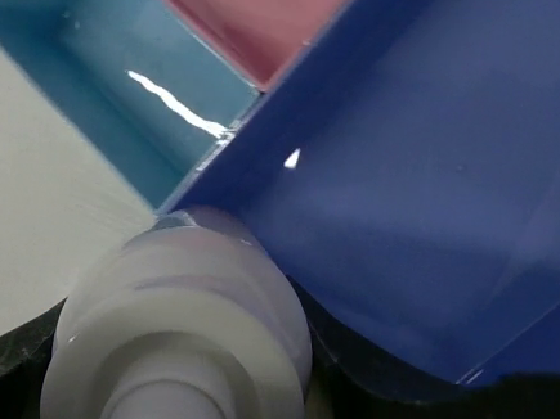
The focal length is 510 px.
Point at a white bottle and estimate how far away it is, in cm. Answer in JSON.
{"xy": [179, 372], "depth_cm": 7.1}
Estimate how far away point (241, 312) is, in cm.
7.8
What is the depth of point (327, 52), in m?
0.224
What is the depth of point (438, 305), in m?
0.261
